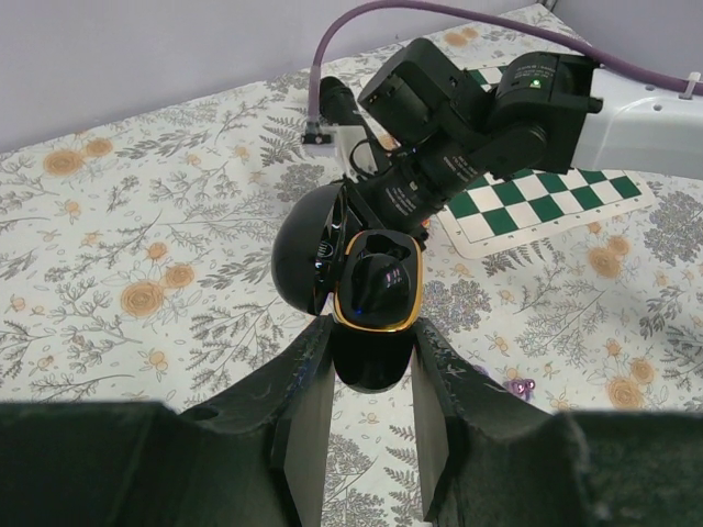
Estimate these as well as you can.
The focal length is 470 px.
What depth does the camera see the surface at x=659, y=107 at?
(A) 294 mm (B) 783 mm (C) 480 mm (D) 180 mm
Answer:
A
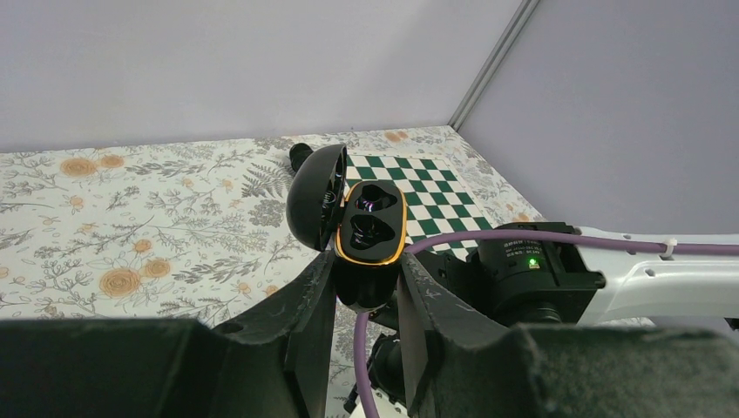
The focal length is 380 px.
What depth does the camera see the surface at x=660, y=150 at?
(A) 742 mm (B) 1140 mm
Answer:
A
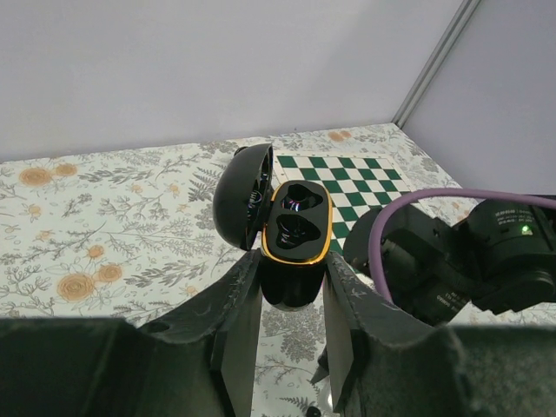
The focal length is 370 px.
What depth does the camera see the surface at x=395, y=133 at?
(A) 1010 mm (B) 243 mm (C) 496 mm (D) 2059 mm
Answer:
A
